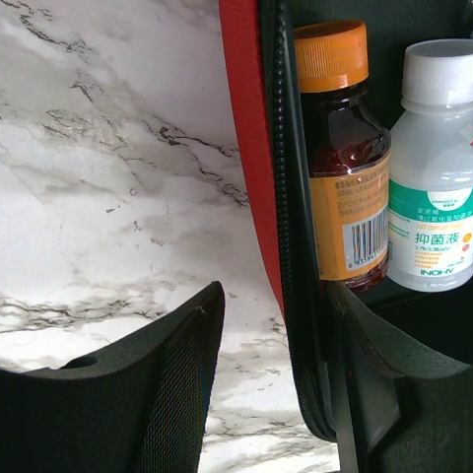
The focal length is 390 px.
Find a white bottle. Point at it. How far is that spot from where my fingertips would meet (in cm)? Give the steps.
Where the fingertips would meet: pixel (273, 289), depth ~ 14.9 cm
White bottle: pixel (439, 176), depth ~ 13.9 cm
Ahead = object depth - fingertip depth = 13.9 - 14.9 = -1.0 cm
Right of the fingertips ~ 6.0 cm
Down from the fingertips ~ -4.2 cm
Straight-line distance = sqrt(ahead**2 + right**2 + down**2) = sqrt((-1.0)**2 + 6.0**2 + (-4.2)**2) = 7.4 cm
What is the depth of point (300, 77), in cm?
11.7
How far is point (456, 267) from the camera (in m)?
0.167
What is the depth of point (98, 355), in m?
0.079
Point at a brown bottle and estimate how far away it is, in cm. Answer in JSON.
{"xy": [346, 138], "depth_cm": 12.5}
